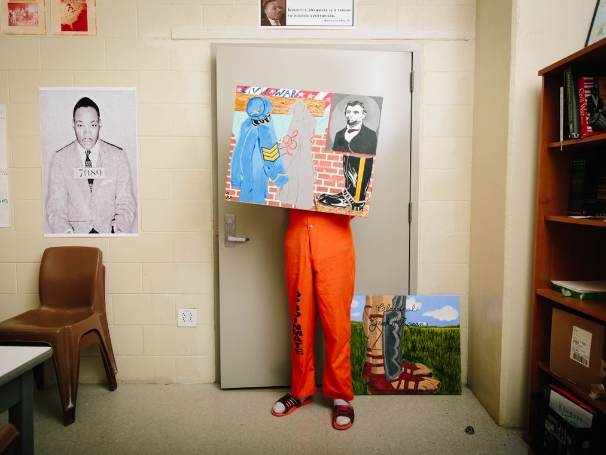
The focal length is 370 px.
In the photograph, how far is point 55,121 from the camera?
2207mm

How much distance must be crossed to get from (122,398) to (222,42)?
2.16m

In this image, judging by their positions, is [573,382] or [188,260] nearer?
[573,382]

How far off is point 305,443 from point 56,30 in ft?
8.68

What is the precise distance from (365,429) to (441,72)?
6.64 ft

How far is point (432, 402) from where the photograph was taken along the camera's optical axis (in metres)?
2.10

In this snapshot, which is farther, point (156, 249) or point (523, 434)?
point (156, 249)

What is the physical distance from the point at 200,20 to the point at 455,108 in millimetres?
1600

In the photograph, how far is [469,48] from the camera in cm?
220

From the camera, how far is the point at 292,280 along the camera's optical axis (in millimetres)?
1871

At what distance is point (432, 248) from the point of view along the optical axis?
2272mm

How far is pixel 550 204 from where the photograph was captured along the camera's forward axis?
5.54 ft

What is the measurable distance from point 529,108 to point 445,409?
1.61 m

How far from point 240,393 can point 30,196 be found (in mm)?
1735

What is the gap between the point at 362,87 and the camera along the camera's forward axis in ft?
7.03

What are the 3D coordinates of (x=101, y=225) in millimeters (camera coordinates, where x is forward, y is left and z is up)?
(2249, 1224, 13)

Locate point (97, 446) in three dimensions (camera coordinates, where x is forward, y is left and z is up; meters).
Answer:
(1.73, 0.96, -1.02)

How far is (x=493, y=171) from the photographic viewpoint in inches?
77.2

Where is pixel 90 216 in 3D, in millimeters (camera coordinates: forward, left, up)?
(2243, 1286, 67)

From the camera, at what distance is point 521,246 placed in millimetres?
1818

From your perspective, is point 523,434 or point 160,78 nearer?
point 523,434
